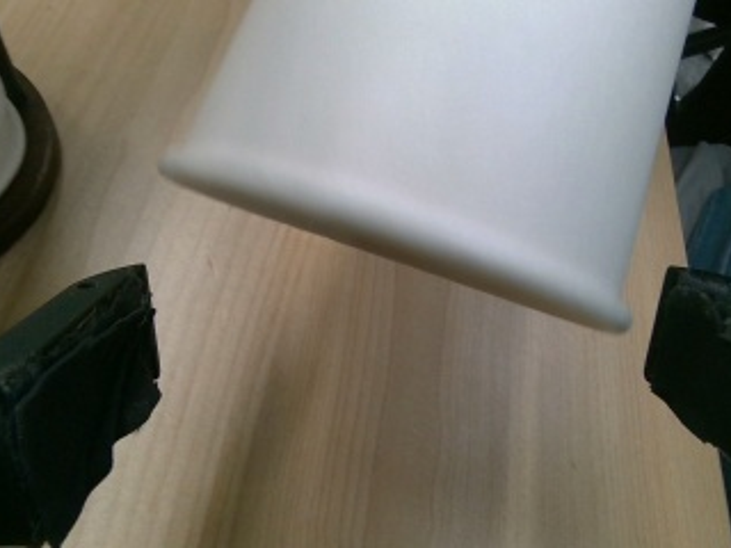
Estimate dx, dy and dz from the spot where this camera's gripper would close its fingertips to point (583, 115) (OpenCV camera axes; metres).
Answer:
(0.017, -0.019, -0.058)

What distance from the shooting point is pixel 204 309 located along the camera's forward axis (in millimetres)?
174

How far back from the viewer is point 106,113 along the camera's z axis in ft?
0.648

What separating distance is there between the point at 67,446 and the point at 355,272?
5.34 inches

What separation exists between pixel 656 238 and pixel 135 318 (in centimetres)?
23.6

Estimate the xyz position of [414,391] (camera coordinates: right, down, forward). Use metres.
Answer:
(0.018, 0.042, 0.179)

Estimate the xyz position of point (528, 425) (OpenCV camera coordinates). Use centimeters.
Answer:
(6.0, 5.6, 18.4)

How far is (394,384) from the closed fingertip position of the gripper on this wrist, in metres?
0.077

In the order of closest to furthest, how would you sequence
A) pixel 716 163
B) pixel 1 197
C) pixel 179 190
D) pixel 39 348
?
pixel 39 348
pixel 1 197
pixel 179 190
pixel 716 163

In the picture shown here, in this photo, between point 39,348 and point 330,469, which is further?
point 330,469

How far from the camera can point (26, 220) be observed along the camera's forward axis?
0.166 meters

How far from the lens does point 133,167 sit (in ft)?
0.624

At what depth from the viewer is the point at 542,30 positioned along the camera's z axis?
52 mm

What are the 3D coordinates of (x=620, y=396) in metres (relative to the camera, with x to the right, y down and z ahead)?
(0.100, 0.048, 0.198)

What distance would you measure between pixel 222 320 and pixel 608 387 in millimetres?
151

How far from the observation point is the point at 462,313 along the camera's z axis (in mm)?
197

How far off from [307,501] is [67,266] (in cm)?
11.4

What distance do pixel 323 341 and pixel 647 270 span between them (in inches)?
6.03

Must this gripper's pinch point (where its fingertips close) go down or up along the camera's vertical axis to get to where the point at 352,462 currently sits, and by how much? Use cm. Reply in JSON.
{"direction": "down", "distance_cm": 6.0}

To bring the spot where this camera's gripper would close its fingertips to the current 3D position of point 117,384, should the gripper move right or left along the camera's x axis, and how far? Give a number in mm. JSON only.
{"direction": "left", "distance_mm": 44}

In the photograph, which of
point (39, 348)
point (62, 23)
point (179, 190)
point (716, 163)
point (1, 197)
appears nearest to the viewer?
point (39, 348)

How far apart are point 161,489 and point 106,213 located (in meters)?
0.100

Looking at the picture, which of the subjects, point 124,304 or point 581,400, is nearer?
point 124,304

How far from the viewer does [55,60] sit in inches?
7.97

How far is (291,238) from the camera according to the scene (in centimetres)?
19.3

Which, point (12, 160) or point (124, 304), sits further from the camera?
point (12, 160)

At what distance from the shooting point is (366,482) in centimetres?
16.2
